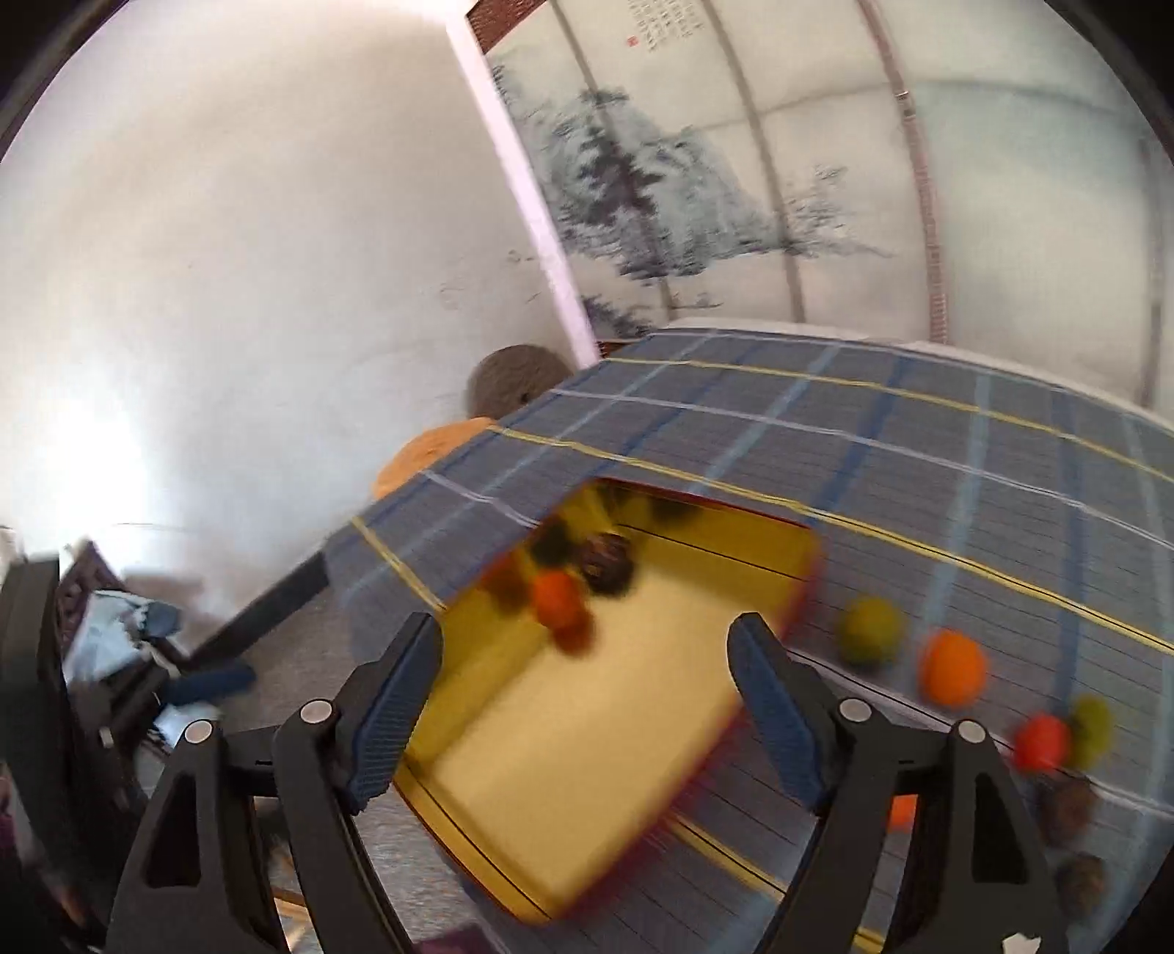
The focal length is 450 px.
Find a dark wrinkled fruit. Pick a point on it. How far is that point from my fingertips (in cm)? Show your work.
Where the fingertips would meet: at (588, 621), depth ≈ 12.9 cm
Dark wrinkled fruit: at (605, 558), depth ≈ 29.4 cm
Ahead = object depth - fingertip depth = 29.4 - 12.9 = 16.5 cm
Right of the fingertips ≈ 1.3 cm
Down from the fingertips ≈ 0.3 cm
Distance = √(ahead² + right² + down²) = √(16.5² + 1.3² + 0.3²) = 16.6 cm
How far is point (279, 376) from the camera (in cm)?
124.8
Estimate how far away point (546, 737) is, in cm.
22.3
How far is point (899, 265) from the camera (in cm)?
65.4
